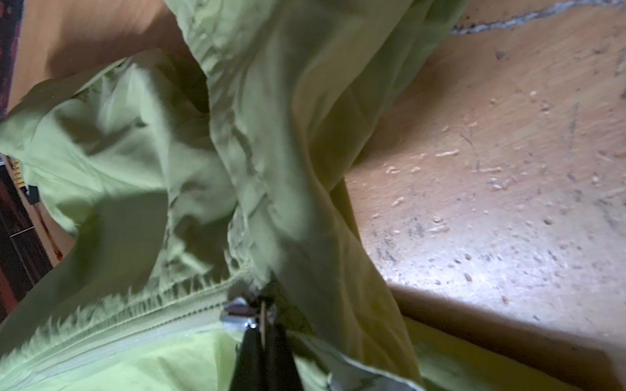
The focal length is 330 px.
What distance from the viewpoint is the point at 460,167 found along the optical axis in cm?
17.7

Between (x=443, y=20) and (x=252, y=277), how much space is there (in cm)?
12.9

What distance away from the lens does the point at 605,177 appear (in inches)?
5.98

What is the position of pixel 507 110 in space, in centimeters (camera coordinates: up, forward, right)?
(3.6, 15.8, 8.3)

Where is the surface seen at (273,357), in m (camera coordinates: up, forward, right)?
(-0.036, 0.084, -0.010)

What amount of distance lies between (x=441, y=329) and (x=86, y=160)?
26.6 cm

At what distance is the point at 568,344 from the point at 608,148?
9.1cm

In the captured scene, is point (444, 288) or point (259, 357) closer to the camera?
point (259, 357)

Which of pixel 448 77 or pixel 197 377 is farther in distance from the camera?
pixel 197 377

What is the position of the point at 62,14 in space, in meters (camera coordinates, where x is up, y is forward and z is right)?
(0.195, 0.322, -0.288)

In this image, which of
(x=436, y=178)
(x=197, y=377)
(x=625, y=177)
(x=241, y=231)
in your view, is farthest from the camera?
(x=197, y=377)

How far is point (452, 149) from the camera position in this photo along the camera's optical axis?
0.18m

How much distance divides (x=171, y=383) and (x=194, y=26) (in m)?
0.32

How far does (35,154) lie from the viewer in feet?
0.86

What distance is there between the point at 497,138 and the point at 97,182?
0.27m

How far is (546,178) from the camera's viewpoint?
16.2 cm

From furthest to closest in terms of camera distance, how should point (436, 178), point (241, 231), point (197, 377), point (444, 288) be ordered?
point (197, 377) > point (444, 288) > point (436, 178) > point (241, 231)

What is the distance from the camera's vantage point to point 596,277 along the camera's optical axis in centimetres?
16.8

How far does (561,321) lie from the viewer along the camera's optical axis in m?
0.18

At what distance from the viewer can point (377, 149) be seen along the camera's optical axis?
0.20m

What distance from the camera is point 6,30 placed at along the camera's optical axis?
0.42 metres

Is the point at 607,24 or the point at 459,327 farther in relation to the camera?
the point at 459,327
